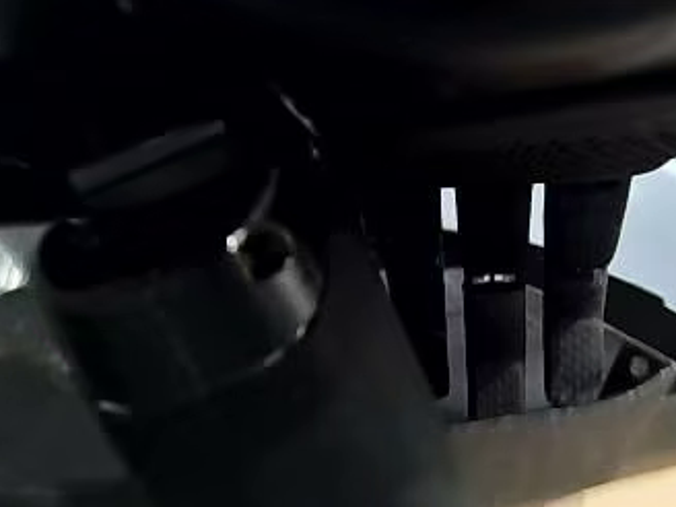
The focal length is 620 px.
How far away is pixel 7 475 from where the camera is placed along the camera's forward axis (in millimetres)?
82

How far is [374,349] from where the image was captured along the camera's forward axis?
6.6 cm

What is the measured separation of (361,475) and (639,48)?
0.164 ft

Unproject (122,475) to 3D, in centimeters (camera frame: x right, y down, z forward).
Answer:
(-2.7, 2.8, 7.9)

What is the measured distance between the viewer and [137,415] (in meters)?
0.063

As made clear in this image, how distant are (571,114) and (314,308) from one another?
31 mm

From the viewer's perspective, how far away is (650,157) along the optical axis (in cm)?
6.8

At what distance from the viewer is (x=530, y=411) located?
0.365 feet

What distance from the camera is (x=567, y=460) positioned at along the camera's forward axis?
10.7 cm

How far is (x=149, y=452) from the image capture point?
0.209ft

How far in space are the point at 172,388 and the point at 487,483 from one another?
0.190 feet

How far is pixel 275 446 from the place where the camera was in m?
0.066

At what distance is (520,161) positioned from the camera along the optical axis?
68mm

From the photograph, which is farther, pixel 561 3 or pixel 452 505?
pixel 452 505

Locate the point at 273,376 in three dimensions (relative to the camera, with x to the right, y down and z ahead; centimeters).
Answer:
(-0.7, 1.2, 6.3)

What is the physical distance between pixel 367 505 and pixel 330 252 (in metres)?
0.030

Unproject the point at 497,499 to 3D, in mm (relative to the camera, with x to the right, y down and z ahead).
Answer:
(27, 42, 100)
